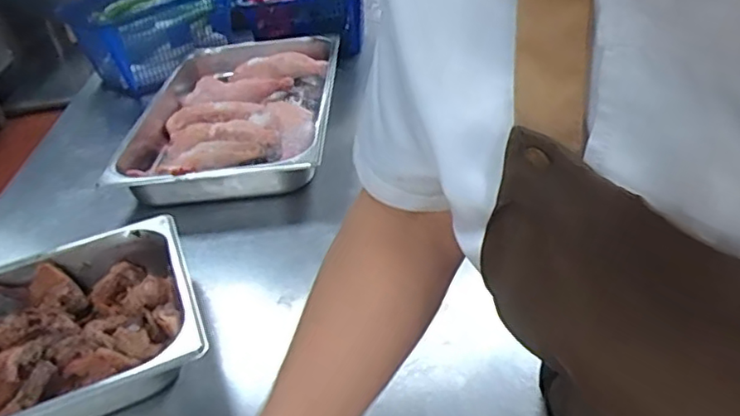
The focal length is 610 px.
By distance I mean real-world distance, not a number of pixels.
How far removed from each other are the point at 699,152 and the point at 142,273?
2.238 feet

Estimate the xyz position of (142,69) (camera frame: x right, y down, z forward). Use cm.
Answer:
(-42.3, -25.8, 114.4)

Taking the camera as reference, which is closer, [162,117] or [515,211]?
[515,211]

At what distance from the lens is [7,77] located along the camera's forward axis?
97.15 inches

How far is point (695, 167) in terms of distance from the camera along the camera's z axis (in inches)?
8.17

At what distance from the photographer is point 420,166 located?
1.139ft

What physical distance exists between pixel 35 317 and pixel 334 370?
0.443 m

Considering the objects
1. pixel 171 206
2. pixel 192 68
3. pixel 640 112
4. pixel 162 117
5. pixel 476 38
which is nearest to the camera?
pixel 640 112

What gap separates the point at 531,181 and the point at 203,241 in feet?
2.100

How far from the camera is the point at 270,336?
0.668m

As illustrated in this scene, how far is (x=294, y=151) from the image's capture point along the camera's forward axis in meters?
0.919

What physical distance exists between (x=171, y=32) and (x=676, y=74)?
114.9cm

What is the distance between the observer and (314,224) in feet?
2.680

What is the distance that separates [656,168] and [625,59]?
4.1cm

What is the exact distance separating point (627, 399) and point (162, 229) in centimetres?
61.1

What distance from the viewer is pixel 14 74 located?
2.522 meters

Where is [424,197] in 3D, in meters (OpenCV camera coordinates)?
(0.033, -0.006, 0.365)

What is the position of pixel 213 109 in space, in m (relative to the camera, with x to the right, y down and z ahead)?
(-0.272, -0.171, 1.070)

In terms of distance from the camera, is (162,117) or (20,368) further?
(162,117)

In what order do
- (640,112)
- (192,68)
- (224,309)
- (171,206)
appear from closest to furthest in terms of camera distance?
1. (640,112)
2. (224,309)
3. (171,206)
4. (192,68)

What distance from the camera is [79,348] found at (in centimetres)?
63.0

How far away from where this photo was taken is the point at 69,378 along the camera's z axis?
60.3 cm

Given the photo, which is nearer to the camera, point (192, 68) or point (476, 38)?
point (476, 38)
